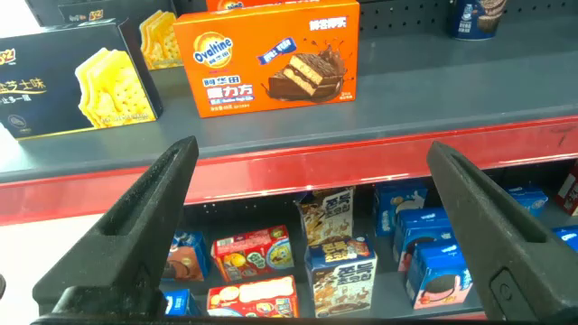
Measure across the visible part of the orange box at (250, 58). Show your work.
Real span ≈ 16.9 cm
Opposite edges: (185, 66), (356, 47)
Apparent span = √((356 - 185)² + (66 - 47)²) = 172 px
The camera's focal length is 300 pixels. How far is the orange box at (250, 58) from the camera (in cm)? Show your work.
Depth = focal length · real span / apparent span = 300 · 16.9 / 172 = 29.5 cm
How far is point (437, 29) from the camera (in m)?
0.51
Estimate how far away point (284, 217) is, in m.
0.64
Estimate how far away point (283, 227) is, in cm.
57.8
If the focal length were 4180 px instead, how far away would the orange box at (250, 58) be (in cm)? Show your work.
Depth = focal length · real span / apparent span = 4180 · 16.9 / 172 = 410.7 cm
